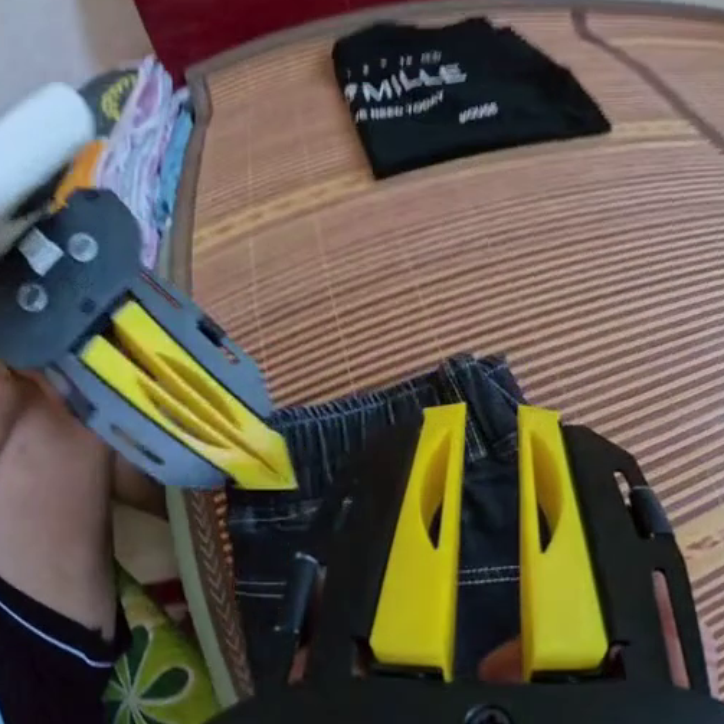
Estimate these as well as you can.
what's the real distance point [480, 395] to point [228, 236]
(Unit: centimeters)
Answer: 51.1cm
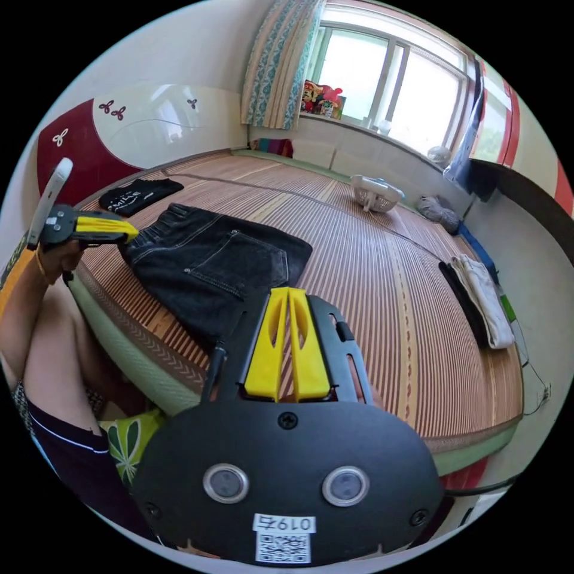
what's the real distance point [401, 229] to point [384, 222]
(Unit: centimeters)
Answer: 13.9cm
